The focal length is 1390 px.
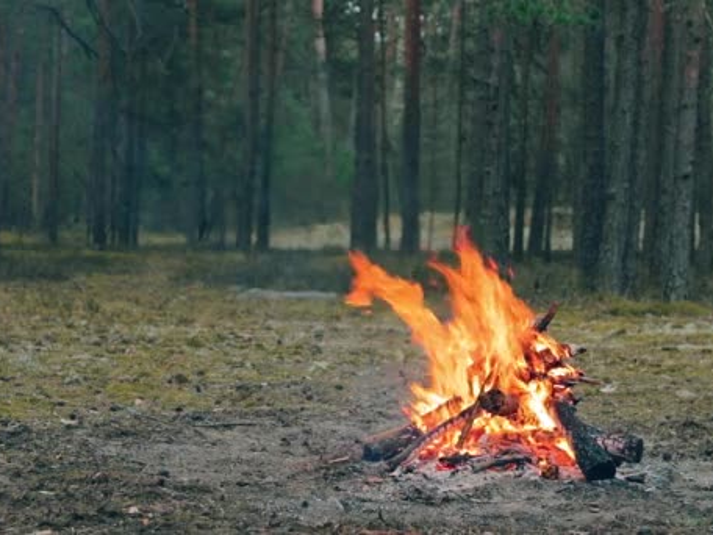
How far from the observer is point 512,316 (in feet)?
33.5

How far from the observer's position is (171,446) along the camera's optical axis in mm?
10661

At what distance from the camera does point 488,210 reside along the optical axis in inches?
1048

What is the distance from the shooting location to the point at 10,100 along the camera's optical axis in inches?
2155

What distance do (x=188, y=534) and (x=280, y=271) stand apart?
2514 cm

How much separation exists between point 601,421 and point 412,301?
8.15 ft

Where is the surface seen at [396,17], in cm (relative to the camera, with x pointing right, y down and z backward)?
(200, -1250, -6962)

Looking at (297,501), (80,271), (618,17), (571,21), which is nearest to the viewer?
(297,501)

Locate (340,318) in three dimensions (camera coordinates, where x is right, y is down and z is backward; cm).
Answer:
(-26, 82, -2242)

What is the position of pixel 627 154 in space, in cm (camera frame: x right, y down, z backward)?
(487, -204, -2494)

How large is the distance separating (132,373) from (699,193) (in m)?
27.0

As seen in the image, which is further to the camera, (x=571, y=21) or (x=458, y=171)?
(x=458, y=171)

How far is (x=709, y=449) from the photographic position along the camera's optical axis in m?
10.7

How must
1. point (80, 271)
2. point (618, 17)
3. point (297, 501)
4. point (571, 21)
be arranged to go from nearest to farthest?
point (297, 501), point (571, 21), point (618, 17), point (80, 271)

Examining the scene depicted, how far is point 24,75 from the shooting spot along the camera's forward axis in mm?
69306

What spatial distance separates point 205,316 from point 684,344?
25.1 ft

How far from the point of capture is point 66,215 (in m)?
70.2

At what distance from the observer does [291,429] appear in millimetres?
11588

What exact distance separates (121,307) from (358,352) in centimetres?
705

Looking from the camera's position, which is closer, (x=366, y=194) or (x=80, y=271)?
(x=80, y=271)

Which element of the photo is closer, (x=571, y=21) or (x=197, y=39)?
(x=571, y=21)

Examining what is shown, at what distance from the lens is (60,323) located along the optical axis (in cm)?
2045

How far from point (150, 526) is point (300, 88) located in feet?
229
